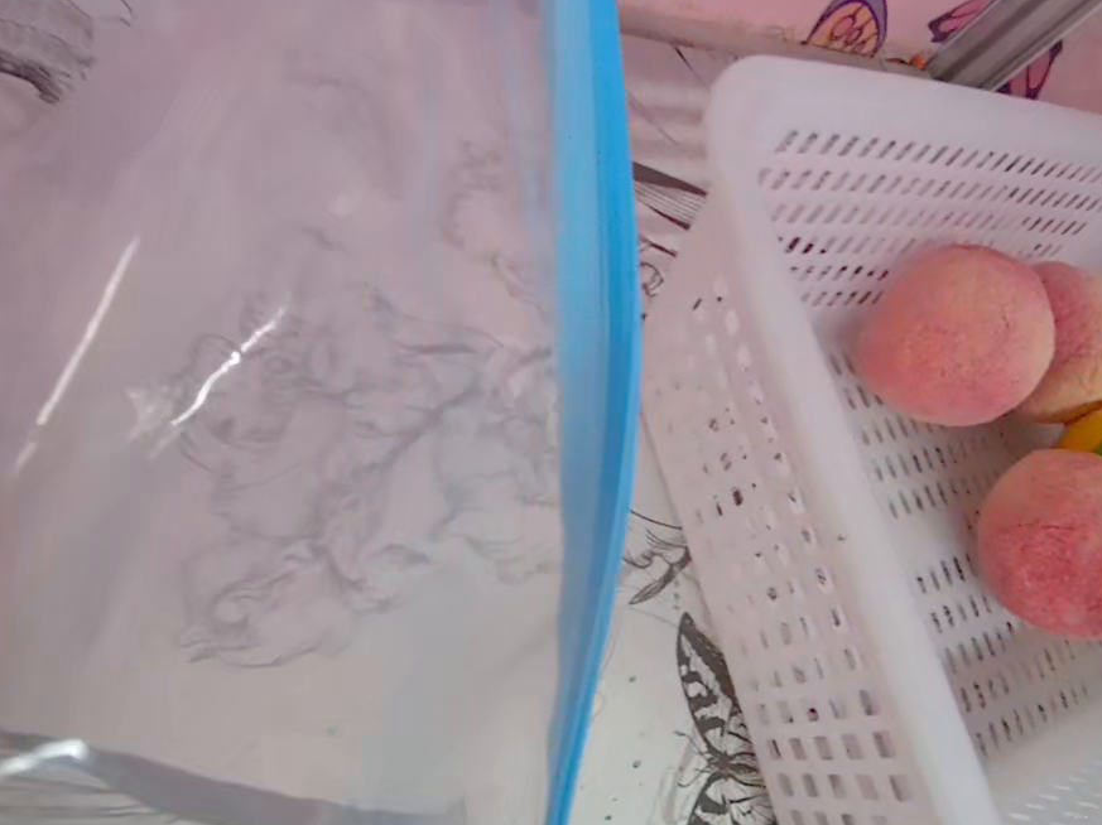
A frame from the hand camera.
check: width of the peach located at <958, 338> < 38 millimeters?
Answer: no
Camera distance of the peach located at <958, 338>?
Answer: approx. 333 millimeters
